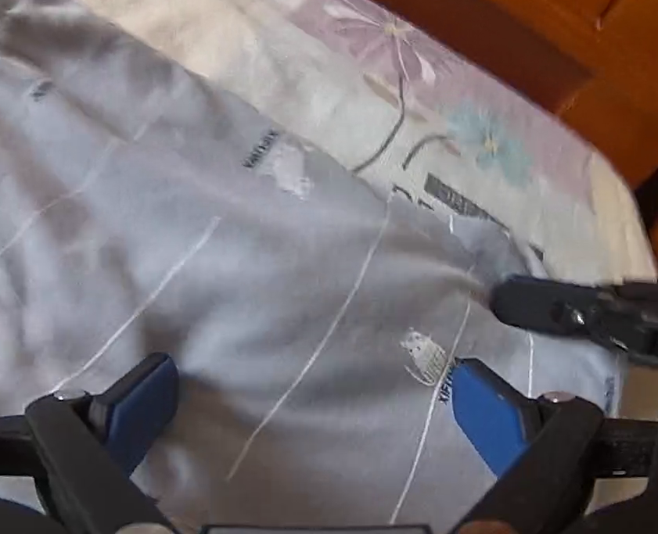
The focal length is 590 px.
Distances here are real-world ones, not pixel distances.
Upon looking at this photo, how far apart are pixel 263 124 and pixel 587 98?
28.8cm

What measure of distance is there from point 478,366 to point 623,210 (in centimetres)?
30.5

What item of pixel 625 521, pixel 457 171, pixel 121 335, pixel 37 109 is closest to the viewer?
pixel 625 521

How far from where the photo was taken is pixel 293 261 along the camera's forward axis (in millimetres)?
197

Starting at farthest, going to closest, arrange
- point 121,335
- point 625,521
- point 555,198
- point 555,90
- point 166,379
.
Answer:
1. point 555,90
2. point 555,198
3. point 121,335
4. point 166,379
5. point 625,521

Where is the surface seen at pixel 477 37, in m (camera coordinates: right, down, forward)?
(0.110, -0.167, 0.394)

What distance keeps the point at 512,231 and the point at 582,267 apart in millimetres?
59

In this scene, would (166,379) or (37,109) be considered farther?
(37,109)

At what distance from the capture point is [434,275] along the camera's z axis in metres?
0.227

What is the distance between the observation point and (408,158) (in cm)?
28.5

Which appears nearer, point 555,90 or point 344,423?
point 344,423

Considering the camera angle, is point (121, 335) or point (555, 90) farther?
point (555, 90)

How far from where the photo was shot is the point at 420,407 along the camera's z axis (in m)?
0.191

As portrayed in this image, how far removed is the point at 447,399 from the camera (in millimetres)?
198

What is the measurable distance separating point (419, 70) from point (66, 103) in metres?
0.235

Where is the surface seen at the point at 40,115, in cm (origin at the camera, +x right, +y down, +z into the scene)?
(-10.2, -5.2, 18.2)

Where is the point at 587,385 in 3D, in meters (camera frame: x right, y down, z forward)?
(0.108, 0.051, 0.224)

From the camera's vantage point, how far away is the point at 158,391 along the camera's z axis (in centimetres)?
12.5

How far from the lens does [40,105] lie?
0.601 ft

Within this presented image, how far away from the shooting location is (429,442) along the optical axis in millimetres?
186

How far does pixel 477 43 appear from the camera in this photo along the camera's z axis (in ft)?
1.303

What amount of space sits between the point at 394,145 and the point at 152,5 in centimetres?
14.9

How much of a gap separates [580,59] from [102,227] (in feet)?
1.130
